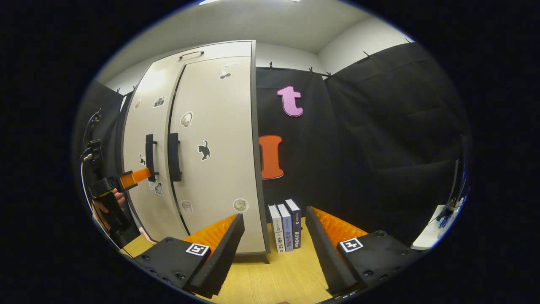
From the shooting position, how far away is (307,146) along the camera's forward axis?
852mm

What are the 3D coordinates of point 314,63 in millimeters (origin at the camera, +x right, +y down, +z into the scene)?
(640, -1527, 1445)

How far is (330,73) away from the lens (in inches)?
36.67

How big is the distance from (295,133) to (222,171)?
636 mm

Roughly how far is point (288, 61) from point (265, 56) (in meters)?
0.317

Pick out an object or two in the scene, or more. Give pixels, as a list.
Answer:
- wooden table [286, 274]

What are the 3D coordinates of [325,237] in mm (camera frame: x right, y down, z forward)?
(43, 73, 81)

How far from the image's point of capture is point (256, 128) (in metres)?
0.341

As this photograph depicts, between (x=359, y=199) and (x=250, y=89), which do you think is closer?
(x=250, y=89)

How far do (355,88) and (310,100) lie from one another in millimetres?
361

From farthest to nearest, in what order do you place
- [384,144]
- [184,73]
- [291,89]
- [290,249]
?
[291,89] > [384,144] > [290,249] > [184,73]

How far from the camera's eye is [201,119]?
30.2 cm

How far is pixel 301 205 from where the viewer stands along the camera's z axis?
83.7 cm

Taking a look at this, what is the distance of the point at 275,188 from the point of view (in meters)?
0.809

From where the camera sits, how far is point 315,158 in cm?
85.3

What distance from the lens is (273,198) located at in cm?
80.5

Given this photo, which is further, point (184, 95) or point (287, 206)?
point (287, 206)

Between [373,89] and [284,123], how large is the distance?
26.20 inches
